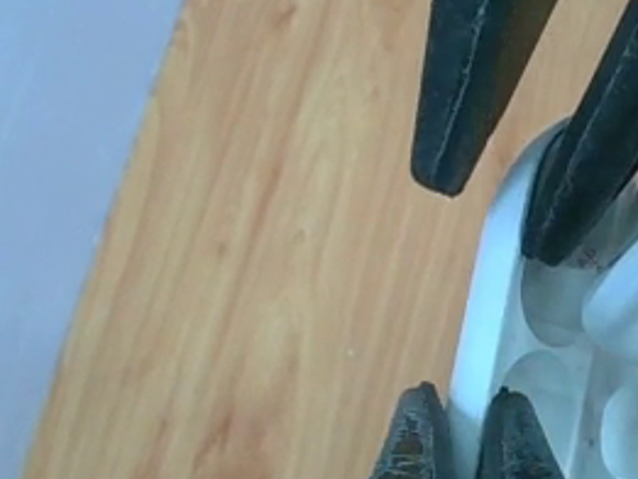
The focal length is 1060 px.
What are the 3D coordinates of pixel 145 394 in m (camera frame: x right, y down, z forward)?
(-0.096, 0.088, 0.617)

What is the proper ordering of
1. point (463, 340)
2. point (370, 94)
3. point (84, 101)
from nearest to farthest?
point (463, 340) < point (370, 94) < point (84, 101)

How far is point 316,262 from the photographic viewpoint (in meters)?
0.584

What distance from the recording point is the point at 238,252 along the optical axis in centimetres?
61.6

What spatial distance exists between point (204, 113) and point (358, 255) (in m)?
0.157

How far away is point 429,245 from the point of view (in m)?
0.547

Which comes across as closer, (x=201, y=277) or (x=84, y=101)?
(x=201, y=277)

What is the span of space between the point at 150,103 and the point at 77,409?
19.7 cm

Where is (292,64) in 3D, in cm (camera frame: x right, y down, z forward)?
(-1.3, -10.3, 64.3)

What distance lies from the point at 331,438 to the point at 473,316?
16.10 inches

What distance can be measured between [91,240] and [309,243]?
159 mm

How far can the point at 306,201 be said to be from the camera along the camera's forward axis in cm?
60.2

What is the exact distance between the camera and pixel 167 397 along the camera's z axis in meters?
0.608

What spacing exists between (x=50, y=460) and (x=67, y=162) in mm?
175

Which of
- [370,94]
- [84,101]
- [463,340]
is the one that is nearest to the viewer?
[463,340]

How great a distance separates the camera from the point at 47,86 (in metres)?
0.643

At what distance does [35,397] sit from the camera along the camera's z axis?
0.656 m

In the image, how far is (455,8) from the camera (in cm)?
12.2

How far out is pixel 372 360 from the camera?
542mm

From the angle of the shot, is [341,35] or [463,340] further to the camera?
[341,35]

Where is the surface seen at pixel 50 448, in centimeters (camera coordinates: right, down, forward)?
(-15.4, 12.3, 64.3)

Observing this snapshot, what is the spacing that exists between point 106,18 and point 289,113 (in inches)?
5.20
